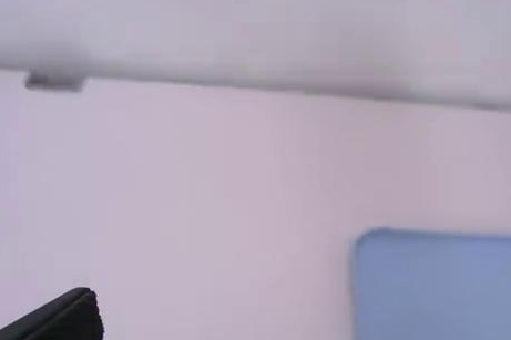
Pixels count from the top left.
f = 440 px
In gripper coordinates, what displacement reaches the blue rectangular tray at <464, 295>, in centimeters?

You'd move 15.3 centimetres right, 23.4 centimetres down and 24.5 centimetres forward.

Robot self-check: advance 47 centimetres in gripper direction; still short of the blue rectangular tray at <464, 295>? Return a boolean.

False

